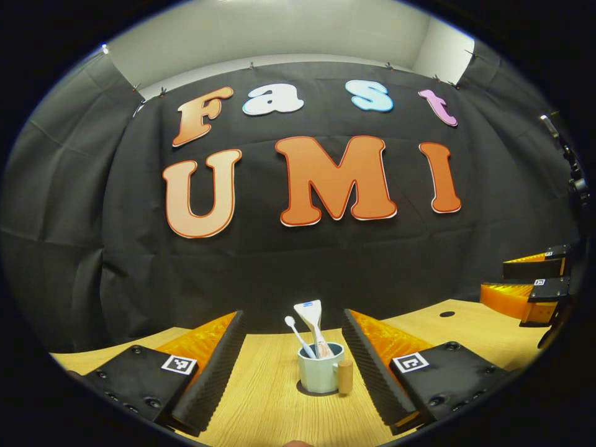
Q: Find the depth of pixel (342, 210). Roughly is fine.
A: 57 cm
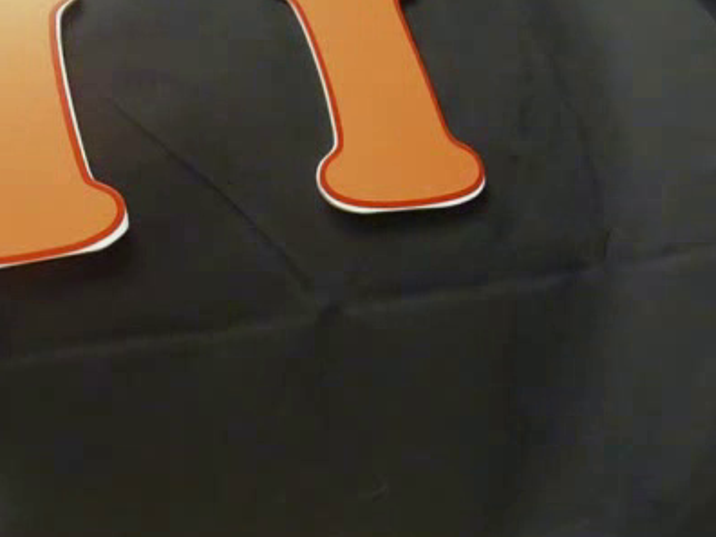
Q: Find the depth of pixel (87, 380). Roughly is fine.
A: 38 cm
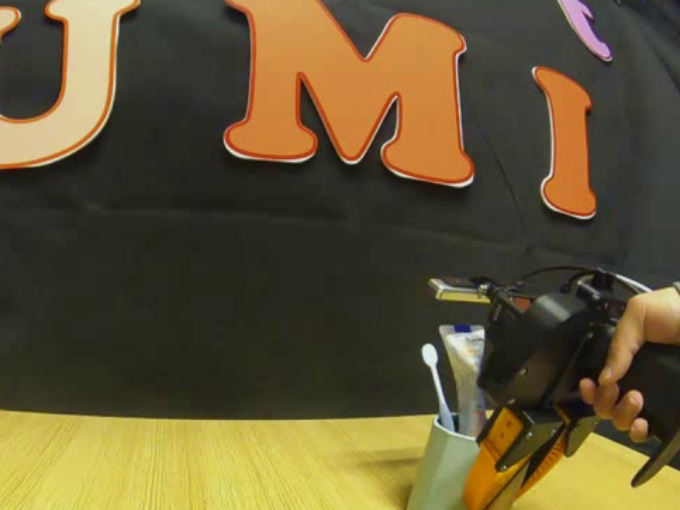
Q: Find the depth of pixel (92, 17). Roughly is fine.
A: 45 cm
